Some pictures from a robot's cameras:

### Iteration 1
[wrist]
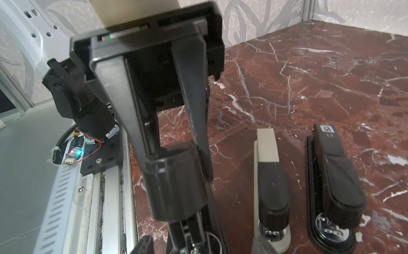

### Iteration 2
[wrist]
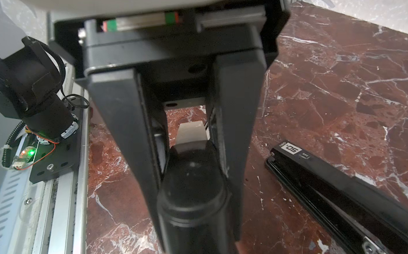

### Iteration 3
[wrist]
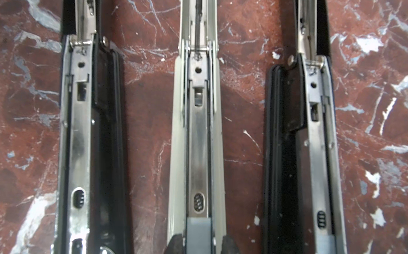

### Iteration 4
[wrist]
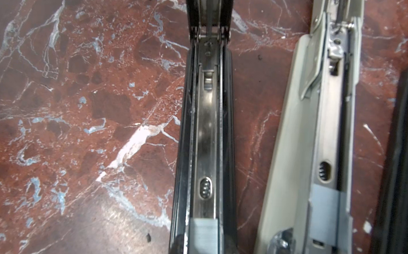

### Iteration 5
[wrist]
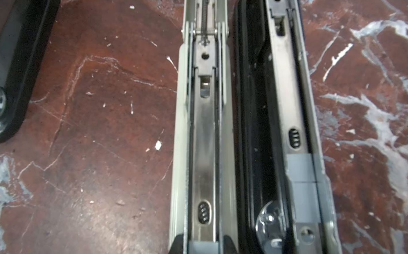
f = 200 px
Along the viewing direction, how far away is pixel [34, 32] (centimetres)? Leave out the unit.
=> 12.8
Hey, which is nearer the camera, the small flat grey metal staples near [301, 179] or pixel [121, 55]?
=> small flat grey metal staples near [301, 179]
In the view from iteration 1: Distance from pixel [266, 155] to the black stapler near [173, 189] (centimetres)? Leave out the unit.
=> 17.9
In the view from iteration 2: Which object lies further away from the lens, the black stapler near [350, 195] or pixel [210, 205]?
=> black stapler near [350, 195]
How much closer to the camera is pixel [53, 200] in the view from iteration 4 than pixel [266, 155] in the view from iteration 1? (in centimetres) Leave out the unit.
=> 11.5
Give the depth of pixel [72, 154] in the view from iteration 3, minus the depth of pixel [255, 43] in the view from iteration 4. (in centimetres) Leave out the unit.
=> -4.8
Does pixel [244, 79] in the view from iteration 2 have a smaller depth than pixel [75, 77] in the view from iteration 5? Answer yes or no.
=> yes
